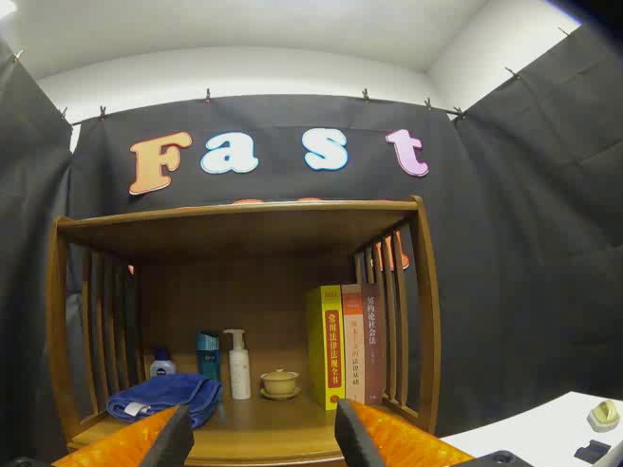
Measure the saucer at pixel (279, 397) to the folded blue towel at pixel (162, 395), straight line. Use inches.
=> Around 10.5 inches.
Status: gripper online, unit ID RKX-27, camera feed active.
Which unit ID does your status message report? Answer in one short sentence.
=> My status message reports unit ID RKX-27.
So how far away from us is the saucer at pixel (279, 397) in this picture, in inches?
=> Around 23.0 inches.
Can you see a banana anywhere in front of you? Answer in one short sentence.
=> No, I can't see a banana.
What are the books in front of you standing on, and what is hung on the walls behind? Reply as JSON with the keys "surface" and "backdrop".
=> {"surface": "wooden shelf", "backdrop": "dark fabric"}
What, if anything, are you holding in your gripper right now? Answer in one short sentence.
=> I'm not holding anything in my gripper.
Which of these is closer to the viewer: the wooden cabinet at pixel (232, 292) or the folded blue towel at pixel (162, 395)?
=> The folded blue towel.
